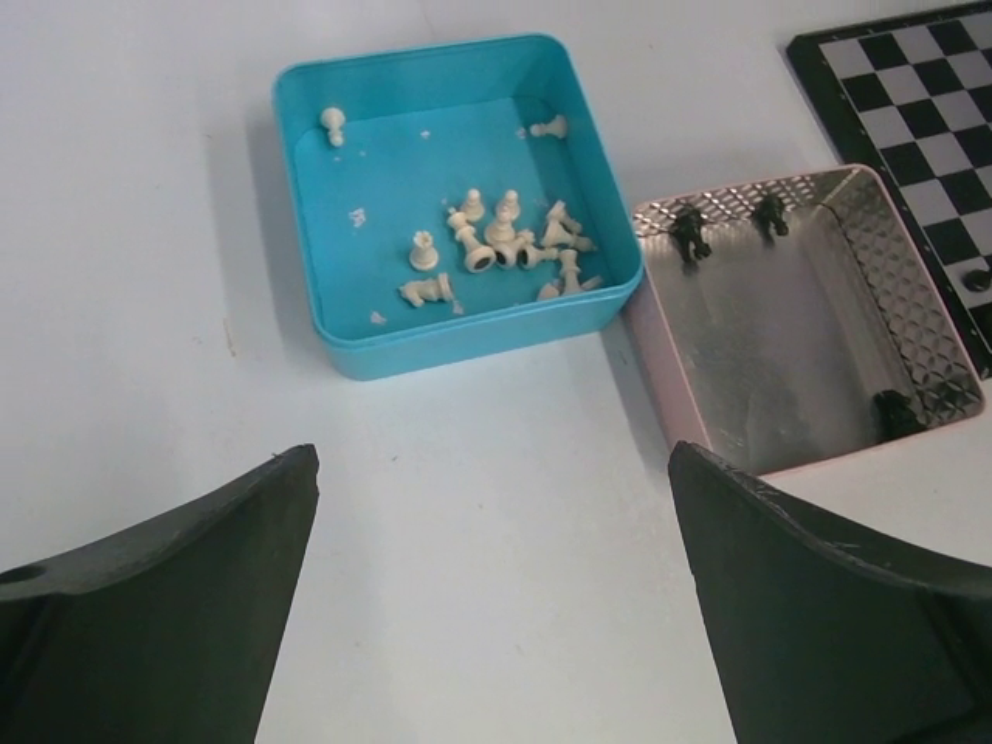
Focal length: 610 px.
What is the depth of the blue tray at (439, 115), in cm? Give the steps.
True span ≈ 19.5 cm
Edges: (434, 47), (488, 352)
Span in pixels = √((488 - 434)² + (352 - 47)²) = 310 px
Depth = focal length × true span / span in pixels = 610 × 19.5 / 310 = 38.4 cm
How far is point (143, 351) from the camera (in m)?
0.350
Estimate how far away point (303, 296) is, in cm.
37.0
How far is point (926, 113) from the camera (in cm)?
44.0
